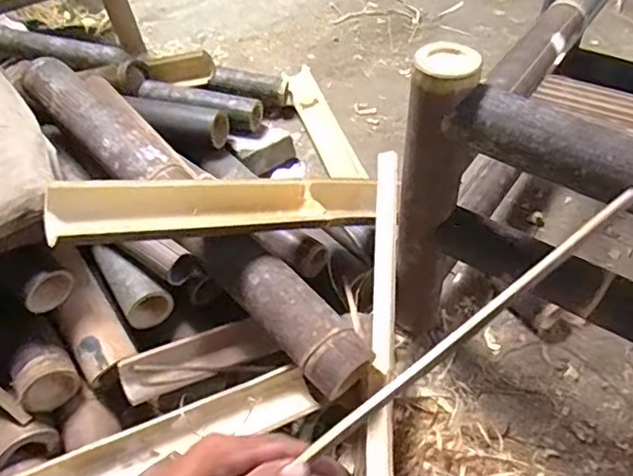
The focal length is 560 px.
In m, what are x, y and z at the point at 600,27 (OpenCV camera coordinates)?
(0.695, -0.515, 1.381)

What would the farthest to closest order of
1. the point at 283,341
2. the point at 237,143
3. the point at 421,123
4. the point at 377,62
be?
the point at 377,62, the point at 237,143, the point at 283,341, the point at 421,123

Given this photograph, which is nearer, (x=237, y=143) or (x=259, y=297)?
(x=259, y=297)

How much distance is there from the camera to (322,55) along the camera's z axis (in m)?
1.426

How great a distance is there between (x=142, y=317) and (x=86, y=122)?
31.9 cm

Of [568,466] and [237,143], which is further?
[237,143]

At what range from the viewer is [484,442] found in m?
0.751

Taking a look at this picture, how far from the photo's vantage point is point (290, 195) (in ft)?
2.748

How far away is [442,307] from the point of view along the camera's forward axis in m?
0.897

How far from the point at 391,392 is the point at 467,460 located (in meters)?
0.425

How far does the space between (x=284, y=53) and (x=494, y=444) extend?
3.506 ft

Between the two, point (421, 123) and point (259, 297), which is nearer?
point (421, 123)

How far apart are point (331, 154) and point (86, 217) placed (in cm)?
59.2

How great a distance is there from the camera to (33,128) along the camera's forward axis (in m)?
0.765

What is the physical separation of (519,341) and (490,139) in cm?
41.8

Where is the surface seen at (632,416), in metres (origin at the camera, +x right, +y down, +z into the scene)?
(0.430, 0.243, 0.767)

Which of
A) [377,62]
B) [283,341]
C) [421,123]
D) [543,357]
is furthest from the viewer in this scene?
[377,62]

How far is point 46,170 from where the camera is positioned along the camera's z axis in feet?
2.387

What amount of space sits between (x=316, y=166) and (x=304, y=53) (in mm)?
432

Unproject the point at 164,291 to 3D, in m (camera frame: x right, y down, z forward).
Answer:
(-0.213, 0.076, 0.794)

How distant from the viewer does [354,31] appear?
149.9 cm

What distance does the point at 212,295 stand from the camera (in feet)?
2.741

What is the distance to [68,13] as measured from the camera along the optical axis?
4.408 feet
